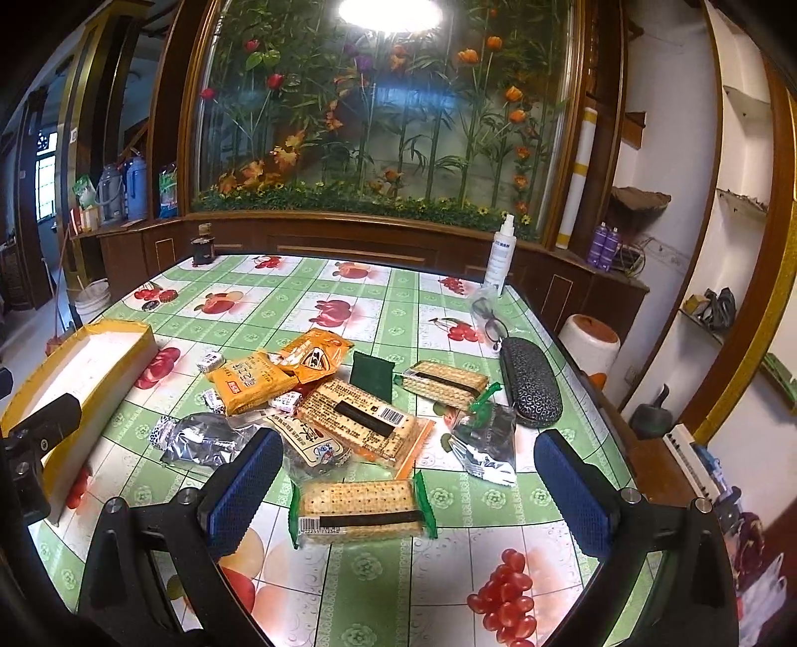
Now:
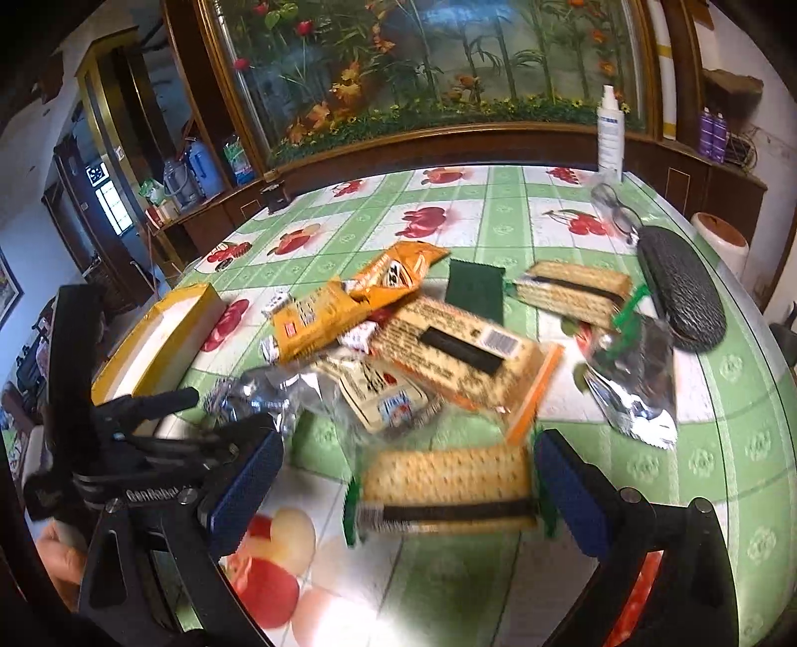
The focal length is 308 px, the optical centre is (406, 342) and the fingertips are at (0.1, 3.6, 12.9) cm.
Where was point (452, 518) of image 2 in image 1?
[368, 524]
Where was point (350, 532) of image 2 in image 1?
[295, 537]
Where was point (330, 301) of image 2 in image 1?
[265, 370]
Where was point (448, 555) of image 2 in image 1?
[364, 553]
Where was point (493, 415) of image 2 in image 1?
[387, 463]
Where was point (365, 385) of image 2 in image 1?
[304, 435]
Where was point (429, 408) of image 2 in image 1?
[344, 455]
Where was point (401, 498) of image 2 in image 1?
[330, 512]
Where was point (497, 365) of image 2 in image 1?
[389, 431]
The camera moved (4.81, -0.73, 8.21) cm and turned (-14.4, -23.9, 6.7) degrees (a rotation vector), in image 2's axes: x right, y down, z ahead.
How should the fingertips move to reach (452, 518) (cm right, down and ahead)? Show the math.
In image 1: (368, 524)
Lens distortion: too large to triangulate
Depth by eye ≈ 12.7 cm
Right of the camera ≈ 2.2 cm
Down from the camera ≈ 8.3 cm
Offset = (right, down, depth) - fingertips = (2.2, 8.3, 12.7) - (0.1, 3.6, 12.9) = (2.1, 4.7, -0.2) cm
If I closed now, would that point be between the fingertips? no
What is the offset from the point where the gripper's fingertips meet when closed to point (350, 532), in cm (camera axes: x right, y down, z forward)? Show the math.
In image 1: (295, 537)
Lens distortion: too large to triangulate
Depth by eye ≈ 13.6 cm
Right of the camera ≈ -2.9 cm
Down from the camera ≈ 9.9 cm
Offset = (right, down, depth) - fingertips = (-2.9, 9.9, 13.6) - (0.1, 3.6, 12.9) = (-3.0, 6.3, 0.7) cm
If I closed now, would that point be between the fingertips? no
